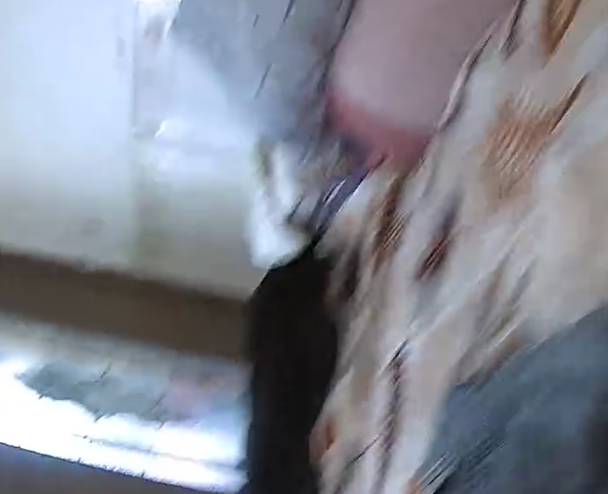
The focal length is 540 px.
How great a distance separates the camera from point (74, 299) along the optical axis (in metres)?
1.53

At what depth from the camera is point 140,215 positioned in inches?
60.03

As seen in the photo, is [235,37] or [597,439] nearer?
[597,439]

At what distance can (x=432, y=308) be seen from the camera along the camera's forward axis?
537 mm

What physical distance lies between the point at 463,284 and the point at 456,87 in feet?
1.04

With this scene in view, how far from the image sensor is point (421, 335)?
1.792 ft

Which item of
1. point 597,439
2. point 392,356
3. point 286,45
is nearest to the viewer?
point 597,439

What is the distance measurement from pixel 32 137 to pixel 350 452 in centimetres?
116.9

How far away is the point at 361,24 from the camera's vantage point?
0.70 meters

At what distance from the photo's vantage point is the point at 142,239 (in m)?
1.59

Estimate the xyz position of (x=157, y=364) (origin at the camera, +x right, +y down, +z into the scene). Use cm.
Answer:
(-42.6, 32.0, 148.0)

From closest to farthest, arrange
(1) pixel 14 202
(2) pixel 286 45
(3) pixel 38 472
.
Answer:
(2) pixel 286 45, (3) pixel 38 472, (1) pixel 14 202

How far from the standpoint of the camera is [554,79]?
1.283ft

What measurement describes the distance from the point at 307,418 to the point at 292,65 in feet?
1.84

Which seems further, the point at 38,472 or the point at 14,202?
the point at 14,202

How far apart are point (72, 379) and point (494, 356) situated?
1337mm

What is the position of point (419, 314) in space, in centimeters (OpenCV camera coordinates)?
(12.5, 7.2, 57.4)

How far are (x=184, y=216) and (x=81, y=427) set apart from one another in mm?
652

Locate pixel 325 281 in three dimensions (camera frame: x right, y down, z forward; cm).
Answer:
(4.2, 6.8, 105.9)

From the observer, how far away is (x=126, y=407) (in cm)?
139.1

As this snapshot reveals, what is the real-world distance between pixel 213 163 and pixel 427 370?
39.48 inches

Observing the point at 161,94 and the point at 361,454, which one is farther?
the point at 161,94

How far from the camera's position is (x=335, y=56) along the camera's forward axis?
0.77m
